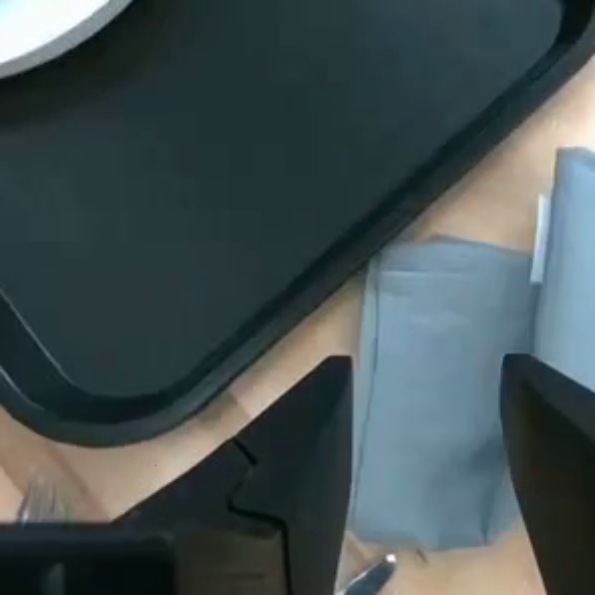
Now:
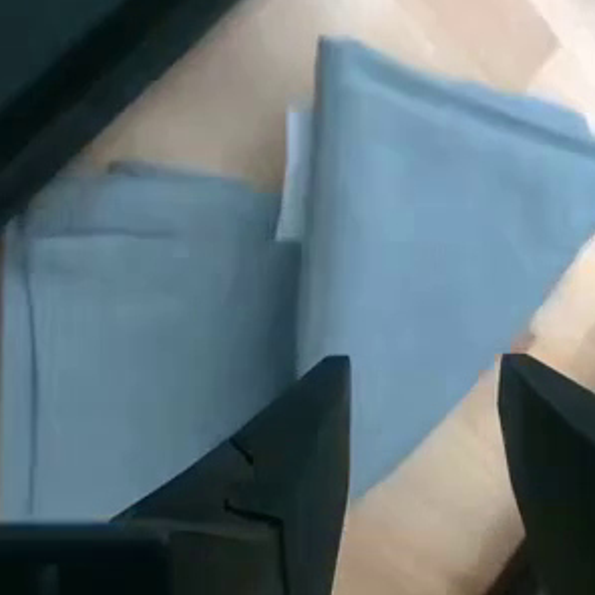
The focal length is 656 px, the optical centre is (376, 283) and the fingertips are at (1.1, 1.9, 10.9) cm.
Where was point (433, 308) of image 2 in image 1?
out of view
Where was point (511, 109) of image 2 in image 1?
out of view
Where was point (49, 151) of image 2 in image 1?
[395, 219]
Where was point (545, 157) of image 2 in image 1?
out of view
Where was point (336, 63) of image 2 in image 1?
[567, 161]
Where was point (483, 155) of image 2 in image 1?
out of view
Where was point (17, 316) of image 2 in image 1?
[370, 319]
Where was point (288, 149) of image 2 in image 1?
[538, 221]
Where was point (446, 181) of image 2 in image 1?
out of view
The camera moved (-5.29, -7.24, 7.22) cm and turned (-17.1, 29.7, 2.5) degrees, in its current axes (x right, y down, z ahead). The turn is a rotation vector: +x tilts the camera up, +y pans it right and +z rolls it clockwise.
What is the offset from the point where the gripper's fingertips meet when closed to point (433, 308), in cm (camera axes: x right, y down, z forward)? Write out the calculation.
In image 1: out of view, so can't triangulate
Depth by eye: about 19.4 cm
Right of the camera = (x - centre x) * depth / focal length = (433 - 376) * 19.4 / 656 = 1.7 cm
Down from the camera = (y - centre y) * depth / focal length = (308 - 283) * 19.4 / 656 = 0.7 cm
From the fingertips = (right, down, depth) - fingertips = (1.7, 0.7, 19.4) - (1.1, 1.9, 10.9) = (0.6, -1.2, 8.5) cm
If I closed now, would that point be between the fingertips? no
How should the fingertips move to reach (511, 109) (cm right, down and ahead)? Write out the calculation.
In image 1: out of view, so can't triangulate
Depth by eye: about 21.1 cm
Right of the camera = (x - centre x) * depth / focal length = (511 - 376) * 21.1 / 656 = 4.3 cm
Down from the camera = (y - centre y) * depth / focal length = (109 - 283) * 21.1 / 656 = -5.6 cm
From the fingertips = (right, down, depth) - fingertips = (4.3, -5.6, 21.1) - (1.1, 1.9, 10.9) = (3.2, -7.5, 10.2) cm
If I closed now, would that point be between the fingertips? no
